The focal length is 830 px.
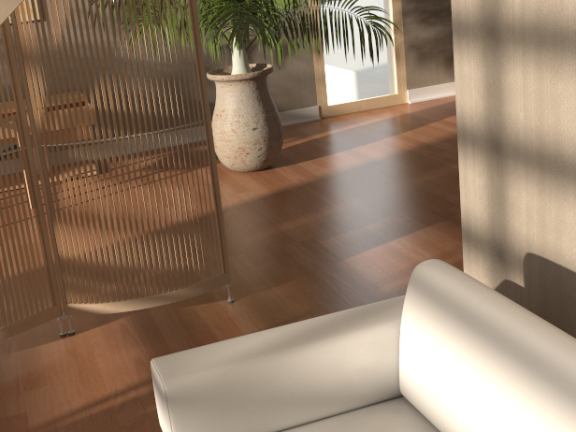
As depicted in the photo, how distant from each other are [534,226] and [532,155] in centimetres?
21

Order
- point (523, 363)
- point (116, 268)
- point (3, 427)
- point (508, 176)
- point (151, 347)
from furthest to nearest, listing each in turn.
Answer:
point (116, 268) → point (151, 347) → point (3, 427) → point (508, 176) → point (523, 363)

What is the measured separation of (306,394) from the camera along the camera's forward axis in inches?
83.7

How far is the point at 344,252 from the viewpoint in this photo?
4.29 metres

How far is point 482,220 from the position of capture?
2.62 metres

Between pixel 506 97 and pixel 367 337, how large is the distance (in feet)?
2.58

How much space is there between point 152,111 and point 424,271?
5070 mm

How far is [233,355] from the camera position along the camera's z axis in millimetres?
2104

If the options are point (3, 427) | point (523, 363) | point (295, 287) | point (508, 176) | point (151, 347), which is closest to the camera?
point (523, 363)

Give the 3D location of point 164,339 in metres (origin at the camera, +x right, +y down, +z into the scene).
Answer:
(-0.53, 0.52, 3.53)

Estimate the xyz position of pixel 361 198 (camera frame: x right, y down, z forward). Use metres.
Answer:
(0.45, -0.11, 5.11)

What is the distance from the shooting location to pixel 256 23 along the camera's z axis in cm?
481

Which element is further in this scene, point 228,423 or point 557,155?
point 557,155

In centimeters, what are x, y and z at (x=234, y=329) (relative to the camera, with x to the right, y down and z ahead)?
(-23, 48, 356)

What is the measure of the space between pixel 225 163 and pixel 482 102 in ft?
11.7

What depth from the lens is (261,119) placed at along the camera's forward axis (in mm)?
5728

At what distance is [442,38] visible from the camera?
302 inches

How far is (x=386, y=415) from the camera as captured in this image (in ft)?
6.99

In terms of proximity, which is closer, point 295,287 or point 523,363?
point 523,363

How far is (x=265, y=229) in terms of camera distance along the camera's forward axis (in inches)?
186

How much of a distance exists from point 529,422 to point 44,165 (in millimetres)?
2355

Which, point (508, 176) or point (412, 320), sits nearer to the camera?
point (412, 320)

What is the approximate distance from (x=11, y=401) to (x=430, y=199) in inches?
108
